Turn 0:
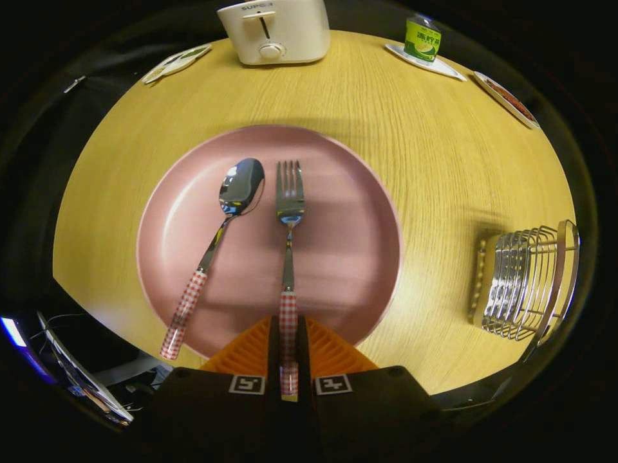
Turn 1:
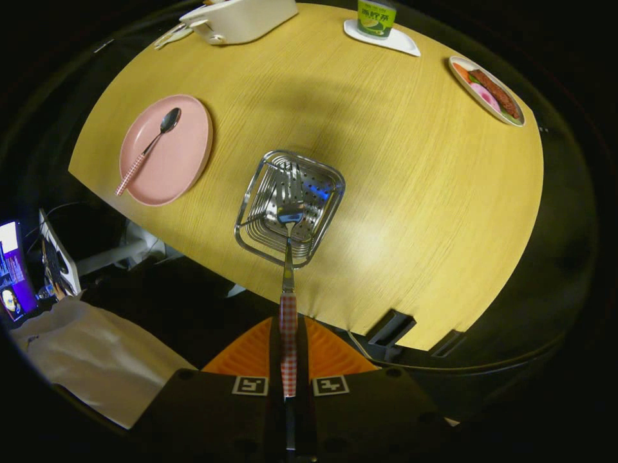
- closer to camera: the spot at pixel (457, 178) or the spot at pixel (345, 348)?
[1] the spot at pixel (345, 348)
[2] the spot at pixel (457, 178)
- 1
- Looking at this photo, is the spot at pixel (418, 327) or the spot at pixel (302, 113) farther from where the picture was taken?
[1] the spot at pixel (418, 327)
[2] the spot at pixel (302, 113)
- 1
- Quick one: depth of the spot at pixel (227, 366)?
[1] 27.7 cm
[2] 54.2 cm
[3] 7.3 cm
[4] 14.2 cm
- 3
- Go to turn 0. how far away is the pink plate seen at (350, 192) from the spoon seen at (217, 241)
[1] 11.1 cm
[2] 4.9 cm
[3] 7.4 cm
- 1
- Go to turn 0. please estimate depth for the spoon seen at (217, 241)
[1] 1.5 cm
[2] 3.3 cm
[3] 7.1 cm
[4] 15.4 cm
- 4
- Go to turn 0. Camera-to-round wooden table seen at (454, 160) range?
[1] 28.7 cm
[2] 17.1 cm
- 2
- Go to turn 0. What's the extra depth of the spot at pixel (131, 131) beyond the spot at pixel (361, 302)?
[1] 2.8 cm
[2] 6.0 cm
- 2
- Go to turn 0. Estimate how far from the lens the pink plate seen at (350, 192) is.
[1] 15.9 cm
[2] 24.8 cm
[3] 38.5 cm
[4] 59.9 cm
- 1
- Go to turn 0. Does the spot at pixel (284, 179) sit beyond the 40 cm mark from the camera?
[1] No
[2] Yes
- 1
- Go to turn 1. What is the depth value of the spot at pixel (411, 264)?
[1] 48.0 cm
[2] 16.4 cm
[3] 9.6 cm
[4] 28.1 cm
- 4
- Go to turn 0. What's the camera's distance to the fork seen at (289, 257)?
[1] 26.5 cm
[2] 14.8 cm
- 2
